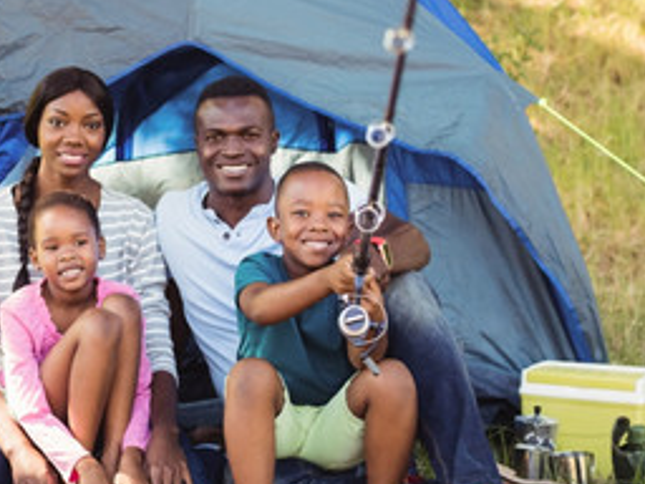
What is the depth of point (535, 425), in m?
2.904
